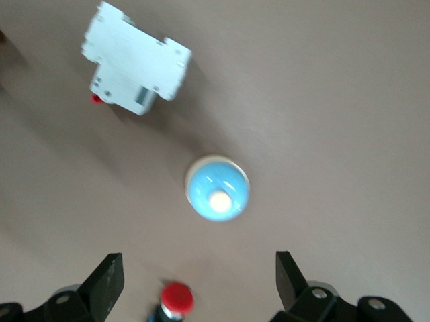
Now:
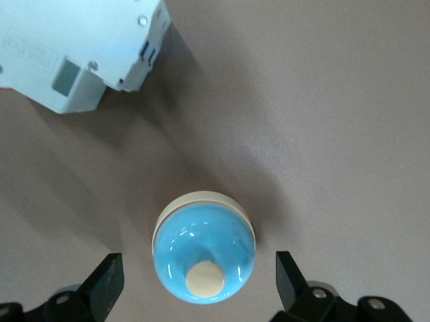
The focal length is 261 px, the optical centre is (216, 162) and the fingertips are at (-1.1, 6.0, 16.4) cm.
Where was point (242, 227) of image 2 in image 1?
[241, 177]
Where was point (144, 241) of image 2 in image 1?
[180, 189]
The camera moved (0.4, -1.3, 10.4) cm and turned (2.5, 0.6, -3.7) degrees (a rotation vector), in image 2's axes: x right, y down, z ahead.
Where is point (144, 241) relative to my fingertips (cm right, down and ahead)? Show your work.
Same point in image 1: (180, 189)
Lens distortion: small
With the camera's turn undone = (180, 189) rotated by (-2.5, -0.6, 3.7) degrees = (175, 198)
Disparity in y = 198 - 241 = -43 px
Pixels from centre = 198 - 162 = 36 px
Depth = (focal length · move down - pixels from centre · move ahead) / disparity = (261 · (-1.3) - 36 · 10.4) / (-43) = (-339.3 - 374.4) / (-43) = -713.7 / (-43) = 16.6 cm
Right of the camera = (x - centre x) · depth / focal length = (144 - 216) · 16.6 / 261 = -4.6 cm
Down from the camera = (y - centre y) · depth / focal length = (241 - 162) · 16.6 / 261 = 5.0 cm
Offset = (right, down, depth) - fingertips = (-4.6, 5.0, 16.6) - (-1.1, 6.0, 16.4) = (-3.5, -1.0, 0.2) cm
Between the fingers? maybe
